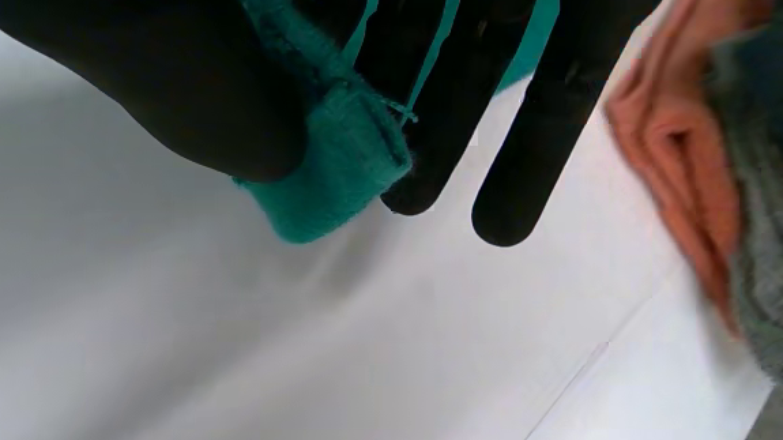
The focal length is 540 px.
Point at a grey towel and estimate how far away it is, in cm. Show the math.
Position in the image: (757, 158)
Endpoints: (734, 37), (776, 379)
Apparent size = sqrt((776 - 734)^2 + (379 - 37)^2) = 345 px
Real size ≈ 18.4 cm
Depth = focal length * real size / apparent size = 540 * 18.4 / 345 = 28.8 cm
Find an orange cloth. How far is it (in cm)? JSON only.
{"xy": [666, 130], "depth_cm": 28.4}
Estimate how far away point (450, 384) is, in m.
0.235
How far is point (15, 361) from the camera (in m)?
0.165
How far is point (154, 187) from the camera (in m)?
0.184
